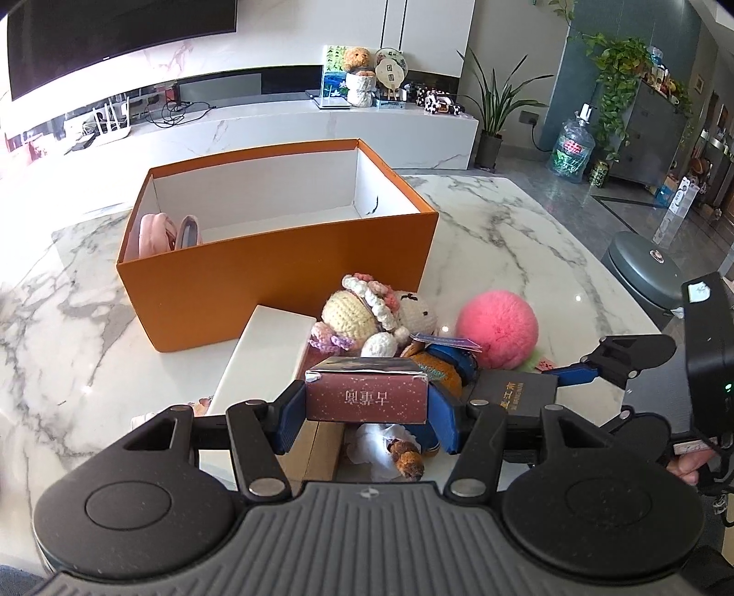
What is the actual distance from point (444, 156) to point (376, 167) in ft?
4.70

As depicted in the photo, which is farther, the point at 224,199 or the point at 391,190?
the point at 224,199

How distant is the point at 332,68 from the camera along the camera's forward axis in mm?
1350

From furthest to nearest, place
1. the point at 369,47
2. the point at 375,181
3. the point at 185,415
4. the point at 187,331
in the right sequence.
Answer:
the point at 369,47 → the point at 375,181 → the point at 187,331 → the point at 185,415

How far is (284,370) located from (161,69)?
5.430 ft

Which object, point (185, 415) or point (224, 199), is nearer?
point (185, 415)

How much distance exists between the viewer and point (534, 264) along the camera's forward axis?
1.588ft

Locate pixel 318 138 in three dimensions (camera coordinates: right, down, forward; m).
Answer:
(-0.225, -0.746, 1.389)

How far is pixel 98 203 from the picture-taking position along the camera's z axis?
1183 mm

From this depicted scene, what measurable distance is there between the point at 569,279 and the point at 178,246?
0.53m

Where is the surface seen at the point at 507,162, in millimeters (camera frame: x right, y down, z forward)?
(908, -935, 1966)

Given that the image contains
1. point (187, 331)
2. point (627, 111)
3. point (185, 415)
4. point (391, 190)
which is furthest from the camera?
point (627, 111)

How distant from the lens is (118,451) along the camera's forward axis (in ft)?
0.20

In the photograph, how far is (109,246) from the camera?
1.348ft

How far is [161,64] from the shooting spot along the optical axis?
41.42 inches

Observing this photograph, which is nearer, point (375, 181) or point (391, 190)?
point (391, 190)

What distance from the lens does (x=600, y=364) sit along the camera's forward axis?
23.3cm

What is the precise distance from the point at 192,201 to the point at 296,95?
4.748ft

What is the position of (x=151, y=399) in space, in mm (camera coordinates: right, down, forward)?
(-205, 89, 267)

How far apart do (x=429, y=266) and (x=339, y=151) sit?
20.3cm

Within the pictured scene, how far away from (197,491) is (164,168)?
0.43m

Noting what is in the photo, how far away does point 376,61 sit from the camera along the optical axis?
4.405 ft

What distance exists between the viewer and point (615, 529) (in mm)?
38
